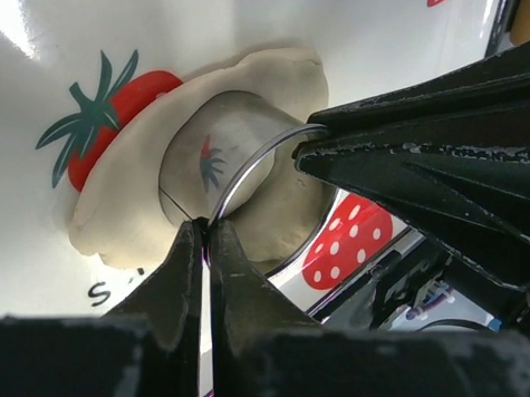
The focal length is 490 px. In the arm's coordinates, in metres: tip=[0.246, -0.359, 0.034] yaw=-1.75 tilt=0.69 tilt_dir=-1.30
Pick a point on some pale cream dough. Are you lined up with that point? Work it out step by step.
Pale cream dough: pixel (122, 230)
Spot straight below the gripper: (180, 205)
Offset right in the picture ~ -0.020 m
Offset up in the picture ~ -0.004 m
Picture right, in the arm's axes = (cos(yaw), sin(yaw)) = (cos(-1.75), sin(-1.75)) = (-0.178, -0.984)
Picture up, in the arm's axes = (-sin(yaw), cos(yaw)) = (0.984, -0.178)
Move = offset right * picture right + offset up * picture up = -0.020 * (-0.178, -0.984) + (-0.004) * (0.984, -0.178) = (0.000, 0.020) m
Target = tip + move = (0.246, -0.359) + (0.000, 0.020) = (0.246, -0.339) m
Distance to move = sqrt(0.000**2 + 0.020**2) = 0.02000 m
Lined up (within 0.02 m)? 0.02000 >= 0.02, so no
